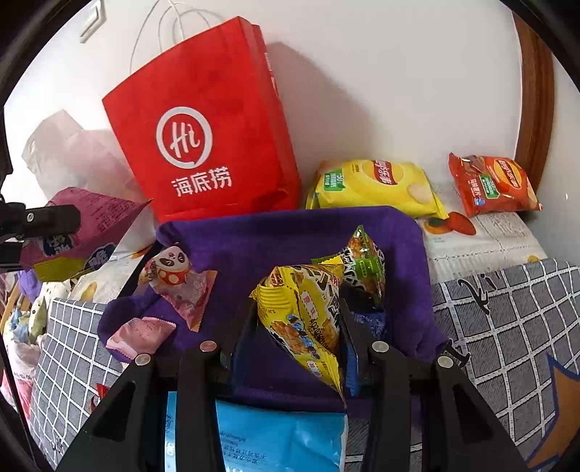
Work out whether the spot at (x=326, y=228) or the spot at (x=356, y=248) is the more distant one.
Probably the spot at (x=326, y=228).
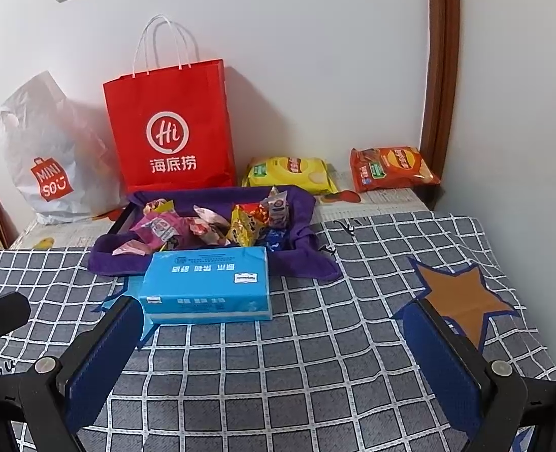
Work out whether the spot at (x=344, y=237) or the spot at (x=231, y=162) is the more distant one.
Probably the spot at (x=231, y=162).
